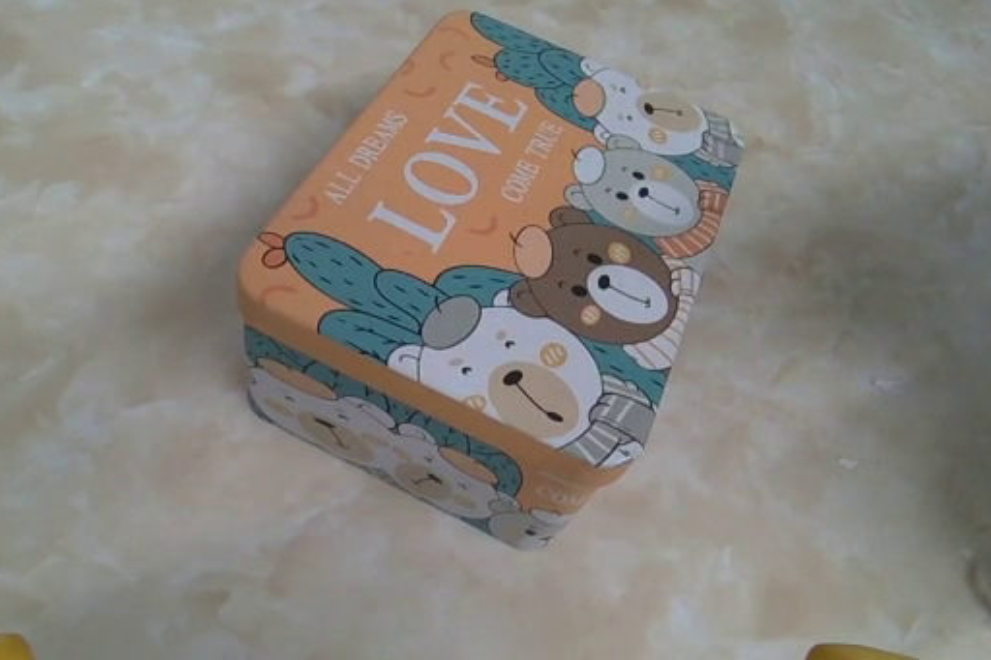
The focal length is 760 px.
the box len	18 centimeters.
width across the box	13 centimeters.
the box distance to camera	23 centimeters.
